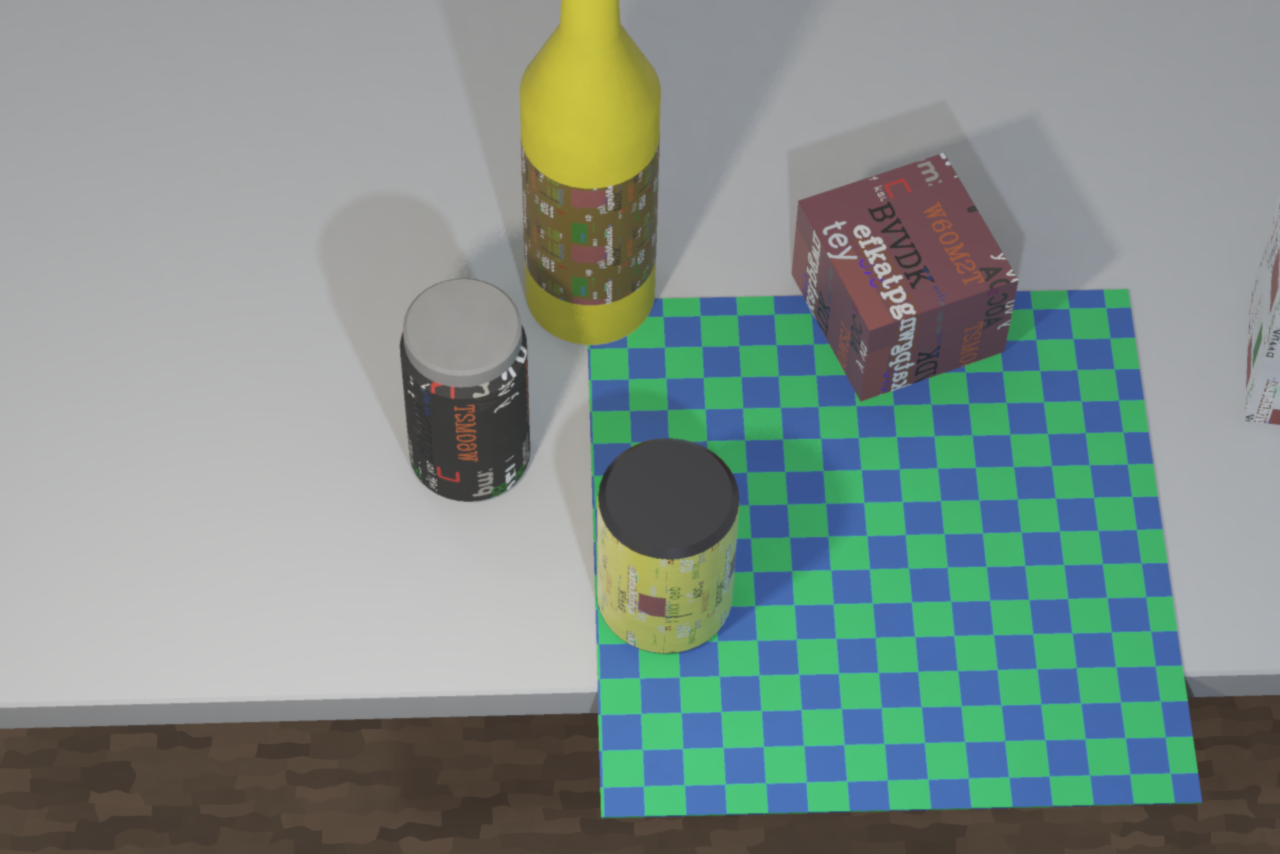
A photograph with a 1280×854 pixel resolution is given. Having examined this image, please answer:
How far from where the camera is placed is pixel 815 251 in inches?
70.20

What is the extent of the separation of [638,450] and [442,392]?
0.110 meters

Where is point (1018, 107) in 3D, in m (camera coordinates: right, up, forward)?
(0.231, 0.195, 1.917)

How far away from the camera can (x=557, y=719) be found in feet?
8.904

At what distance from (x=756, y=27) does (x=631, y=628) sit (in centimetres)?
44.8

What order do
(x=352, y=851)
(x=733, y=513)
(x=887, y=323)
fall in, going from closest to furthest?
1. (x=733, y=513)
2. (x=887, y=323)
3. (x=352, y=851)

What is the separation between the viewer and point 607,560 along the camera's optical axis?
65.07 inches

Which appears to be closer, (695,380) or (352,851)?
(695,380)

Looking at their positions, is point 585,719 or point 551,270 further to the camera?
point 585,719

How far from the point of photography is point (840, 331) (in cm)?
178.8

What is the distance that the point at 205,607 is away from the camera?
172.0 centimetres

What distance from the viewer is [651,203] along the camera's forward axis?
68.33 inches

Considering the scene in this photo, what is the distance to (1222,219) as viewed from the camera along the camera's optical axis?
1.873m

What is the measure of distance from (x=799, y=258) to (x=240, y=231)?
13.09 inches

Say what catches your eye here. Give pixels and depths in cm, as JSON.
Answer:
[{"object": "box", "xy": [903, 276], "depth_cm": 175.4}, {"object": "jar", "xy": [466, 389], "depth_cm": 166.3}]

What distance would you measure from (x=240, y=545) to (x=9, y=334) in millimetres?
201

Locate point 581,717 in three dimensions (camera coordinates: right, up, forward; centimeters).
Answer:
(-5.1, -25.2, 271.5)

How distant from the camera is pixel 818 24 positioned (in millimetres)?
1950
